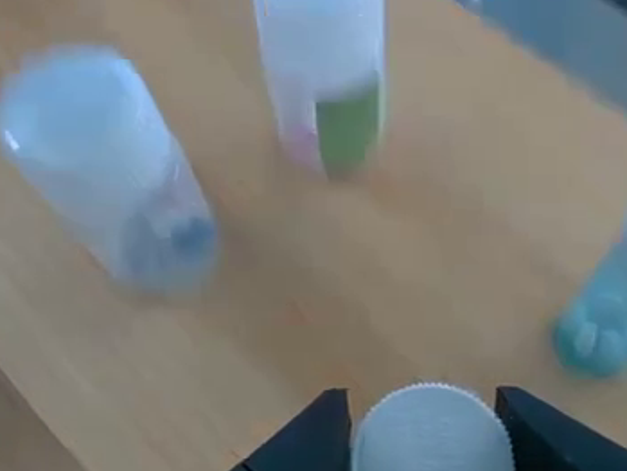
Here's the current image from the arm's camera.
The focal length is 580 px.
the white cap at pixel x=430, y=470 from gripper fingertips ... 2.3 centimetres
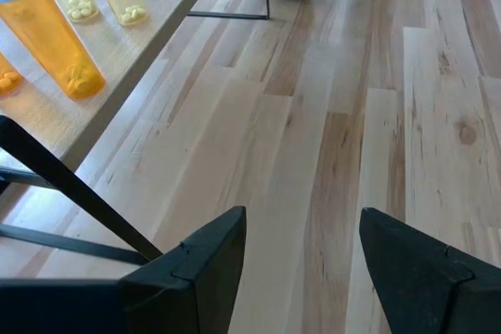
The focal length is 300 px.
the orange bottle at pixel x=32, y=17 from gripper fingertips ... 16.2 centimetres
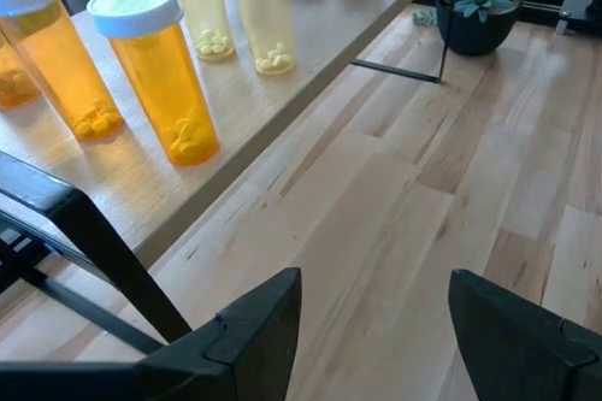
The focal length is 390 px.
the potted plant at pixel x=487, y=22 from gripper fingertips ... 44.4 centimetres
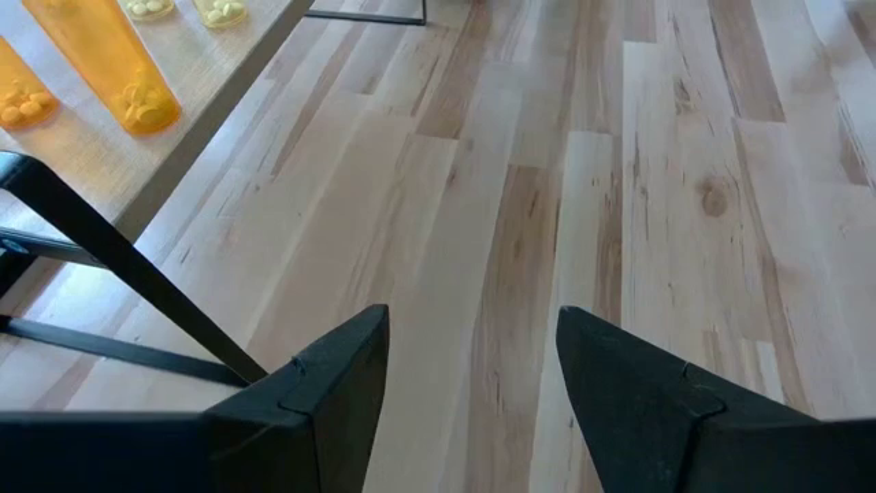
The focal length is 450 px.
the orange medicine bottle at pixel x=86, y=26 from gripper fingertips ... 16.1 centimetres
